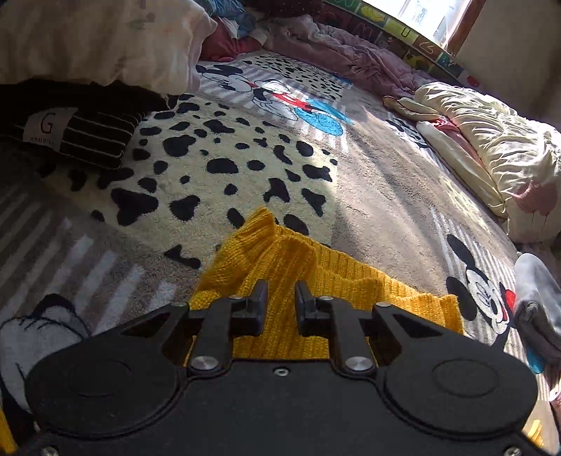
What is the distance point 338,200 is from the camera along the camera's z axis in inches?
11.24

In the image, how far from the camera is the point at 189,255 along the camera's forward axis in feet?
0.57

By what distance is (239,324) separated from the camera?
0.10 m

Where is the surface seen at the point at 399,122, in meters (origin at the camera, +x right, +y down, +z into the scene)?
(0.378, -0.333, 0.733)

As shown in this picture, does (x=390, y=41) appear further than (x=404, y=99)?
Yes

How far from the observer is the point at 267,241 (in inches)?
7.07

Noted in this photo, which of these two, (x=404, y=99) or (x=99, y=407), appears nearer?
(x=99, y=407)

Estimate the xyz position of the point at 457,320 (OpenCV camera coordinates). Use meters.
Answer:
(0.165, 0.089, 0.194)

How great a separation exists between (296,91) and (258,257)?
0.48m

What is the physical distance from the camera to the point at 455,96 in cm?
68.9

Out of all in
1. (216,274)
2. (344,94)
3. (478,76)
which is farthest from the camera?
(478,76)

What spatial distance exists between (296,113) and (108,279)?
0.39 metres

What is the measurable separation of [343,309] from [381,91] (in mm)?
1056

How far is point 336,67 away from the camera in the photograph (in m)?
0.87

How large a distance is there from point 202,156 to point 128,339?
22.0 cm

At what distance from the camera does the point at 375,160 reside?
0.41 m

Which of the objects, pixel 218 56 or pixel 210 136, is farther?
pixel 218 56

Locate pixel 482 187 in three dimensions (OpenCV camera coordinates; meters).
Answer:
(0.540, -0.103, 0.546)

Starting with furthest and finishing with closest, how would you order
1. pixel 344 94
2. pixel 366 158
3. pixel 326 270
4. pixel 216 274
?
pixel 344 94 → pixel 366 158 → pixel 326 270 → pixel 216 274

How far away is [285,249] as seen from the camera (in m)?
0.17

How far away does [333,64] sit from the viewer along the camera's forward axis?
2.828 feet

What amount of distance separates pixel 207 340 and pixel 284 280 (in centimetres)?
9.9

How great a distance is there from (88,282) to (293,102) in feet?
1.49
